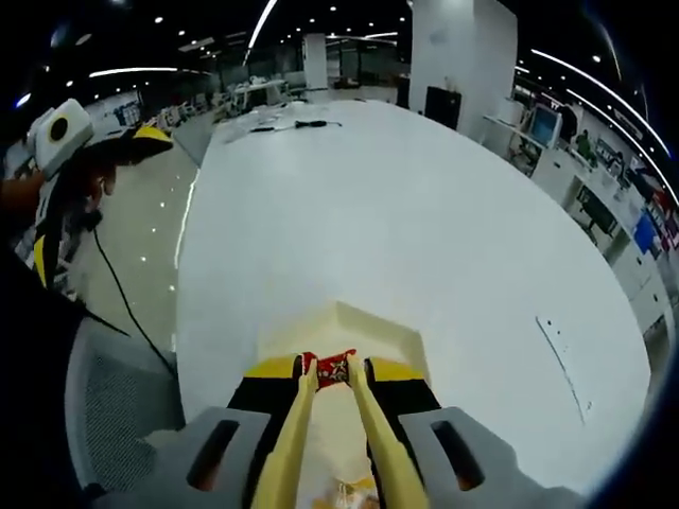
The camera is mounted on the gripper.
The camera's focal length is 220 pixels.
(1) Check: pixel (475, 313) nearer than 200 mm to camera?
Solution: No.
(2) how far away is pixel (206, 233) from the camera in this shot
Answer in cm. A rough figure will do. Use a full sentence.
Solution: From the viewpoint of this photo, pixel (206, 233) is 43 cm away.
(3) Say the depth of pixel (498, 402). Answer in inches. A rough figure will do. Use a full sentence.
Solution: Pixel (498, 402) is at a depth of 8 in.
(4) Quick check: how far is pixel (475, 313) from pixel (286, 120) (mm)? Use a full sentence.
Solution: Measured point to point, pixel (475, 313) and pixel (286, 120) are 1116 mm apart.
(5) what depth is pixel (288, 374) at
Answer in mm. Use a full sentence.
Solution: The range from the camera to pixel (288, 374) is 82 mm.
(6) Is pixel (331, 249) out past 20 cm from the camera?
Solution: Yes.
